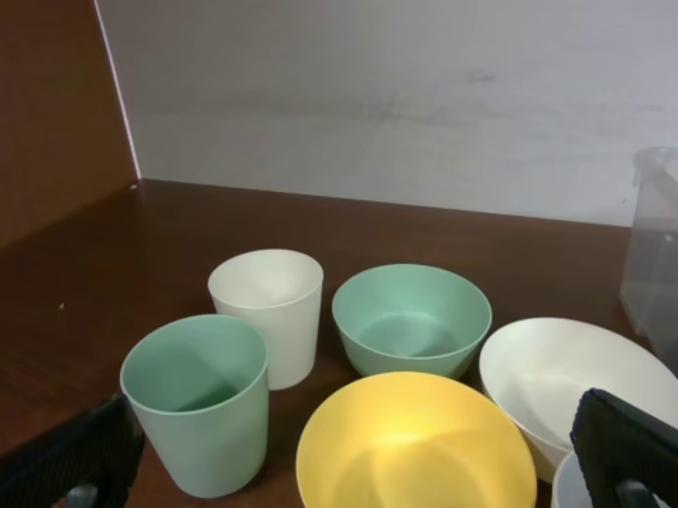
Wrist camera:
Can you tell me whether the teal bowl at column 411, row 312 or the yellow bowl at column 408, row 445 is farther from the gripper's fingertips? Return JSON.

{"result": "teal bowl"}

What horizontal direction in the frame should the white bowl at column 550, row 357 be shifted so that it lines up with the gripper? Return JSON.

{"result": "left"}

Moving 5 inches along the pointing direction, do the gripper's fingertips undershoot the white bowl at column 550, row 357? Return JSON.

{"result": true}

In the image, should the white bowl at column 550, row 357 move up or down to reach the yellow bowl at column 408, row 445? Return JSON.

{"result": "down"}

